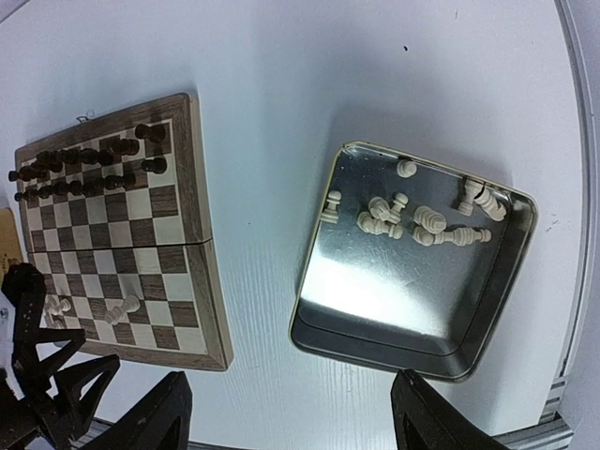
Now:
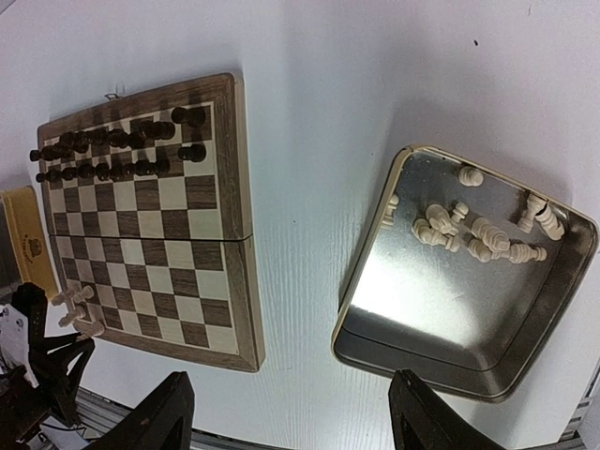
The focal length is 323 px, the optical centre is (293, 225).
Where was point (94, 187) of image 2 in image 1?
[68, 204]
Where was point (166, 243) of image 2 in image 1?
[135, 251]
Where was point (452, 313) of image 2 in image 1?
[406, 300]
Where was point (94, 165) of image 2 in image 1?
[68, 182]
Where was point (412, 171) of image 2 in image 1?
[352, 168]
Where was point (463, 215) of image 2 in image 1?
[403, 204]
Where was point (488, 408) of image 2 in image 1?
[459, 393]
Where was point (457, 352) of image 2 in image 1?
[416, 339]
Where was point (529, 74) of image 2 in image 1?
[458, 71]
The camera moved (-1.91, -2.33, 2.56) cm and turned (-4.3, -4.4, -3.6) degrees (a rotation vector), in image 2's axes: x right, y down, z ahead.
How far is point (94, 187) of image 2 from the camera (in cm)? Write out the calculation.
In image 1: (68, 204)
Lens distortion: too large to triangulate
Depth by eye ≈ 30.4 cm
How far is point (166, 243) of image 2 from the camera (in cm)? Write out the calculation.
In image 1: (135, 251)
Lens distortion: too large to triangulate
Depth by eye ≈ 29.4 cm
